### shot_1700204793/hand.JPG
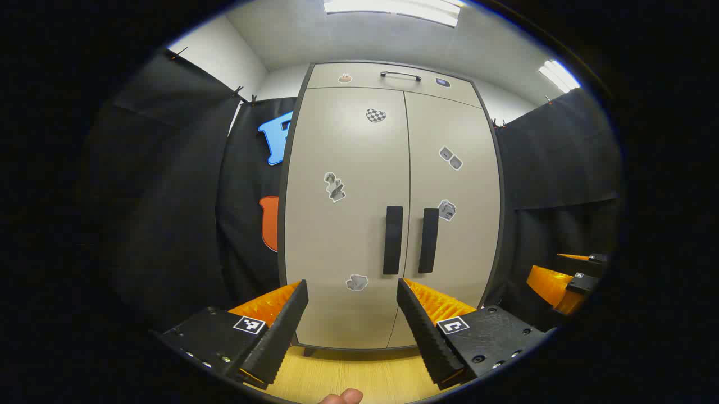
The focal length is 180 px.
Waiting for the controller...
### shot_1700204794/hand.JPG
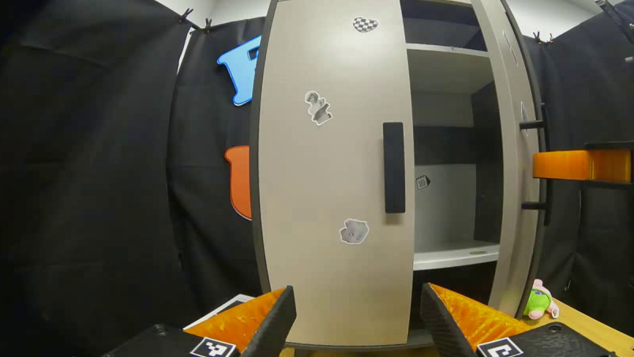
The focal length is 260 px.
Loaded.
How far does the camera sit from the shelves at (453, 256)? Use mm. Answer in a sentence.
Along the camera's viewing axis, the shelves at (453, 256) are 421 mm out.

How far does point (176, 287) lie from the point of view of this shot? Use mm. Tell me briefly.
The range from the camera to point (176, 287) is 771 mm.

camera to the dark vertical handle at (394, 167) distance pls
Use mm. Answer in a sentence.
The distance between the camera and the dark vertical handle at (394, 167) comes out to 335 mm.

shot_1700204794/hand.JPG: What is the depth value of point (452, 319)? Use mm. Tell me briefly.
Point (452, 319) sits 89 mm from the camera.

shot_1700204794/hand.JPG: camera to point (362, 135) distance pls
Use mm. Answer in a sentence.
The estimated depth of point (362, 135) from the camera is 373 mm.

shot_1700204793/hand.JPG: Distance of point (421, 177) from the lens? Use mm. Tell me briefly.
Looking through the camera, point (421, 177) is about 342 mm away.

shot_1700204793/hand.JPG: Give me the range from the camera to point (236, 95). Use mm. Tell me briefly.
The camera sees point (236, 95) at a depth of 645 mm.

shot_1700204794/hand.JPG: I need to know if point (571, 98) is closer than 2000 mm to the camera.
Yep

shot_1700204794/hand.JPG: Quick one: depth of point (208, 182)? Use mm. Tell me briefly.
Looking through the camera, point (208, 182) is about 864 mm away.

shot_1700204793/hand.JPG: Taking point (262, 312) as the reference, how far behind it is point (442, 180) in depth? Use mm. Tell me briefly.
The range offset of point (442, 180) beyond point (262, 312) is 261 mm.

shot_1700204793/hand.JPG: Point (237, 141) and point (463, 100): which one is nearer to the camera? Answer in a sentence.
Of point (237, 141) and point (463, 100), nearest the camera position is point (463, 100).

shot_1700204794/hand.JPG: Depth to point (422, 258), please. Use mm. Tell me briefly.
The distance from the camera to point (422, 258) is 444 mm.

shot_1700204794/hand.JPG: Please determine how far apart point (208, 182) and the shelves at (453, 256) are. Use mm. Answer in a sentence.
Measured in 3D, the distance from point (208, 182) to the shelves at (453, 256) is 811 mm.

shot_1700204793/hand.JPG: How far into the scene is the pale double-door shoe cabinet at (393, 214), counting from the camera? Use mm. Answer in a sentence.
Judging by eye, the pale double-door shoe cabinet at (393, 214) is 308 mm from the camera.

